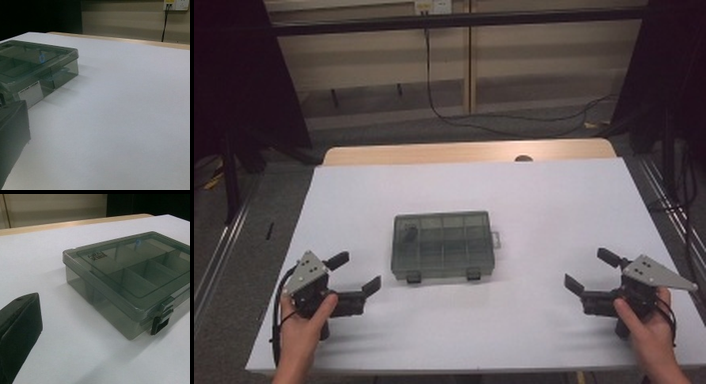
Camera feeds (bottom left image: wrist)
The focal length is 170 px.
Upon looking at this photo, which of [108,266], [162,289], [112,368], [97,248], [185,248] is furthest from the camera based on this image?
[185,248]

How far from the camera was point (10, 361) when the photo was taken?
0.215ft

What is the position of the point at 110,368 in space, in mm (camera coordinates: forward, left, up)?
(153, -14, -71)

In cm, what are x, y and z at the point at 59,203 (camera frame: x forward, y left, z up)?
(149.9, 30.4, 74.6)

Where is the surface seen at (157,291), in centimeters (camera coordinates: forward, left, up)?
(17.3, -6.4, -0.3)

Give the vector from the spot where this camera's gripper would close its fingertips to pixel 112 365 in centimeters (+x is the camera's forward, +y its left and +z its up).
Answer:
(4.2, -0.2, -6.2)

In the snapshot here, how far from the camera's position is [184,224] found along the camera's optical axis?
555 millimetres

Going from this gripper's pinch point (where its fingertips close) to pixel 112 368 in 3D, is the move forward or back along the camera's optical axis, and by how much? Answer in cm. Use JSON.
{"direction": "forward", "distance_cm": 4.0}

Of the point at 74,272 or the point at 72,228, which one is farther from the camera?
the point at 72,228

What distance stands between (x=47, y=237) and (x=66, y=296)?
195mm

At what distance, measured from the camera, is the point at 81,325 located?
7.41 inches

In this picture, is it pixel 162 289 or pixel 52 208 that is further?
pixel 52 208

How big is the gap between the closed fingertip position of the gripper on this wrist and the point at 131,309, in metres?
0.046

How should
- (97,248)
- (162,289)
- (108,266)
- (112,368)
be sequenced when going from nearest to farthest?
(112,368), (162,289), (108,266), (97,248)

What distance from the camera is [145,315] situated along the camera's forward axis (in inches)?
6.07

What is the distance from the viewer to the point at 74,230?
1.345 ft

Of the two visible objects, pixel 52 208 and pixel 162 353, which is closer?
pixel 162 353

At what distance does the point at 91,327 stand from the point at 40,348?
0.181 feet

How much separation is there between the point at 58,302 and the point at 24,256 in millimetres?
133

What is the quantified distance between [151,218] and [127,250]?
39.4 cm

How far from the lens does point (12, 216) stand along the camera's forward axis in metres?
1.333

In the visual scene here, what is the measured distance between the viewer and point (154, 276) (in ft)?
0.658

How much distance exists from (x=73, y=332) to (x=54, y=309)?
1.62 inches

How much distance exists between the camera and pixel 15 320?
2.77 inches

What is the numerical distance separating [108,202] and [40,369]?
1583 mm

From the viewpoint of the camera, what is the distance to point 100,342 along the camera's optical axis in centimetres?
17.4

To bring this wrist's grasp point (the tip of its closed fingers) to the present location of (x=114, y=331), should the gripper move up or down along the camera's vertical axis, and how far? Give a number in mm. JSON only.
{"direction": "down", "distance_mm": 38}
